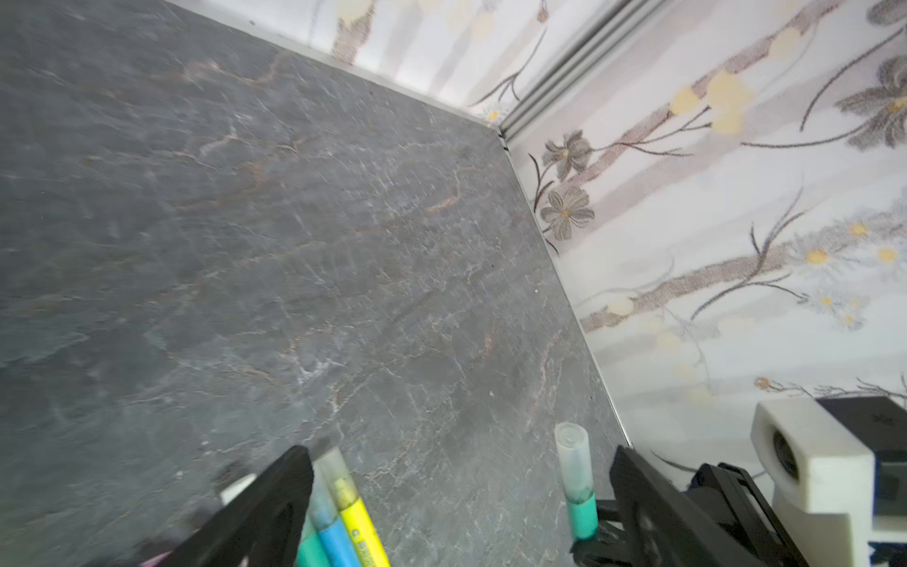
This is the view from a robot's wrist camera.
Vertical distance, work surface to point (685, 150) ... 241 mm
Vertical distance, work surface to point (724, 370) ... 157 mm
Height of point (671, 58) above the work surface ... 278 mm
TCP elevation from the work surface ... 170 mm
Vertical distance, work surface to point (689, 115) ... 265 mm
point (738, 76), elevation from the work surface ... 333 mm
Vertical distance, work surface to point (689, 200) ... 216 mm
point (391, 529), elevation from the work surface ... 0 mm
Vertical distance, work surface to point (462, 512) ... 0 mm
